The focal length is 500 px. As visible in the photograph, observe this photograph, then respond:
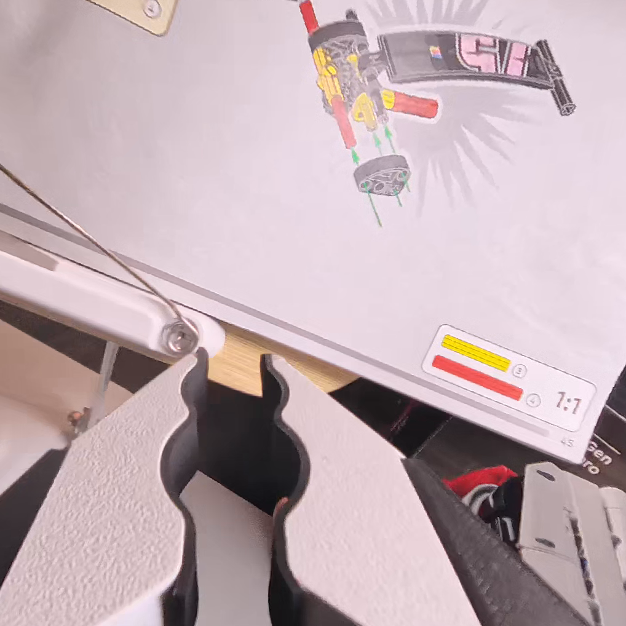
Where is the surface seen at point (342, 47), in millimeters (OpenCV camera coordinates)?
(4, -66, 149)

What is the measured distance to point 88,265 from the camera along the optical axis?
0.441 feet

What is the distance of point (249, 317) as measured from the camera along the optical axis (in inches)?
5.78

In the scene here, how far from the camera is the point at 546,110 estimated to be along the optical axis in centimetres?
16.5

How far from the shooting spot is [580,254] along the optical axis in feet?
0.559

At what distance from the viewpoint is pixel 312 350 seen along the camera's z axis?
0.499ft

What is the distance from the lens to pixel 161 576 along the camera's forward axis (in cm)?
6.2

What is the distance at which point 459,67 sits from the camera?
0.158 metres

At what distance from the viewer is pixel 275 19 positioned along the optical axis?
0.143 meters

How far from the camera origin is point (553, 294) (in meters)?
0.169
